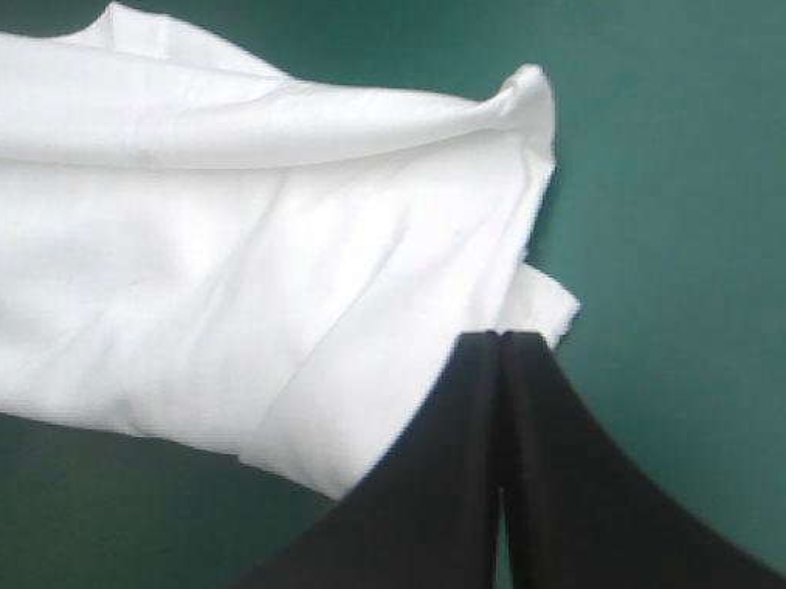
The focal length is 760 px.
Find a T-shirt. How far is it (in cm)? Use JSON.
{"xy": [248, 253], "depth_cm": 31.9}
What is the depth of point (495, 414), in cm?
9.7
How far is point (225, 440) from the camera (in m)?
0.296
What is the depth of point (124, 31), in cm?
36.7
